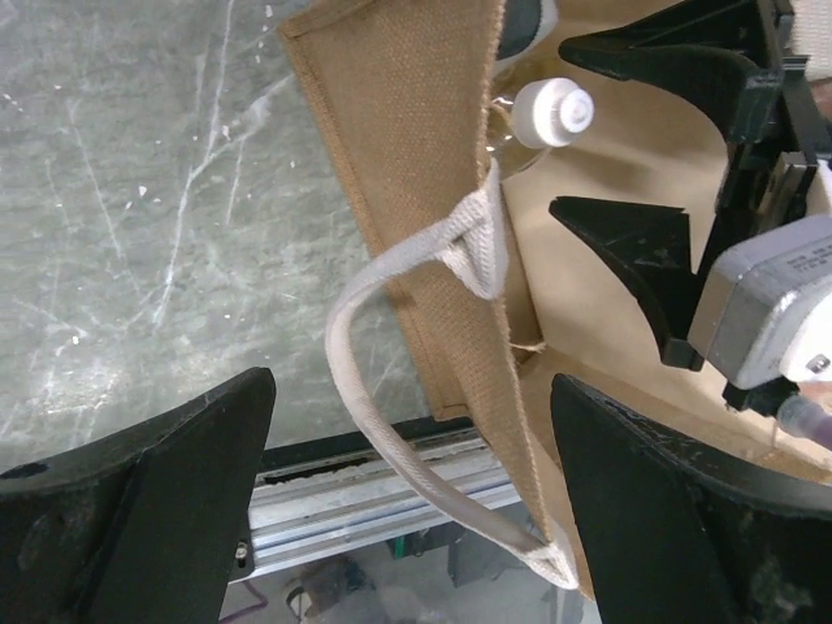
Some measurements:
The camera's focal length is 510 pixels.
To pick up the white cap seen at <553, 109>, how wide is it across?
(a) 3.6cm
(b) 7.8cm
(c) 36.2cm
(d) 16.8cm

(a) 3.6cm

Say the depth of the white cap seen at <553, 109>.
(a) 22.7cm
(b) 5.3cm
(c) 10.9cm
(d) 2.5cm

(a) 22.7cm

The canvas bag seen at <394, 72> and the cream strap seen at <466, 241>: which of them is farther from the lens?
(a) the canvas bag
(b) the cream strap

(a) the canvas bag

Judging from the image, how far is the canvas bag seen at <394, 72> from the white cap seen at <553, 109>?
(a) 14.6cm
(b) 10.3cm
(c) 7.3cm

(c) 7.3cm

